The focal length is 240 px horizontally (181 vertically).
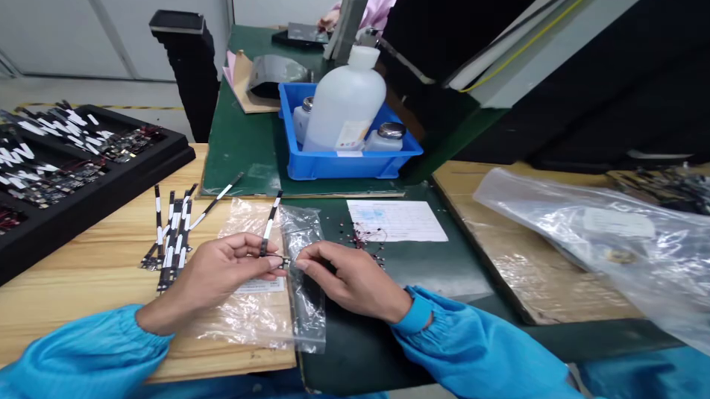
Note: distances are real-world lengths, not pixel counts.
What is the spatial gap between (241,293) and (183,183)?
25.8cm

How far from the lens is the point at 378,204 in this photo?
44.5 cm

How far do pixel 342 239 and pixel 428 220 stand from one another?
17.1 cm

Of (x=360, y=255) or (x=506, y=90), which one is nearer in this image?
(x=360, y=255)

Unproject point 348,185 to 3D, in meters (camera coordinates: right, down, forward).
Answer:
(-0.014, -0.032, 0.428)

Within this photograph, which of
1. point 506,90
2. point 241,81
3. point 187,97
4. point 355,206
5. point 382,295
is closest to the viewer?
point 382,295

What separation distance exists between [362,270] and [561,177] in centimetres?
58.2

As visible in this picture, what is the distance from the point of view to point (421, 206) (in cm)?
47.6

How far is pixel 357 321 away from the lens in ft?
1.02

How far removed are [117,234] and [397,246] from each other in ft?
1.36

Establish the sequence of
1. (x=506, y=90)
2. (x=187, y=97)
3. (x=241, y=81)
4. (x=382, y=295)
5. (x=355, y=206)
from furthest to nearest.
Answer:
(x=187, y=97)
(x=241, y=81)
(x=355, y=206)
(x=506, y=90)
(x=382, y=295)

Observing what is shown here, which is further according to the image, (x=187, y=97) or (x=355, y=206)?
(x=187, y=97)

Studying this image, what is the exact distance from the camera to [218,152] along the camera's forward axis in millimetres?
399

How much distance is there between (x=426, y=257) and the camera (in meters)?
0.40

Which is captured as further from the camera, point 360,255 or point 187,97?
point 187,97

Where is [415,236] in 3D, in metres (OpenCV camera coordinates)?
(0.091, 0.078, 0.417)

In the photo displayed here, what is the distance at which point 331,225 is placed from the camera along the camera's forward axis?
37.6 cm

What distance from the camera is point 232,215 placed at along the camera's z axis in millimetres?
328

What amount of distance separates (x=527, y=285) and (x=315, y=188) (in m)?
0.35

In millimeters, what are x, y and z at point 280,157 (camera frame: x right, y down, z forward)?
(-139, -107, 434)

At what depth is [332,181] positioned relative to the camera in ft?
1.39

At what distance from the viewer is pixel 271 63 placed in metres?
0.65

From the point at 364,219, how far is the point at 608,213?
0.33 m
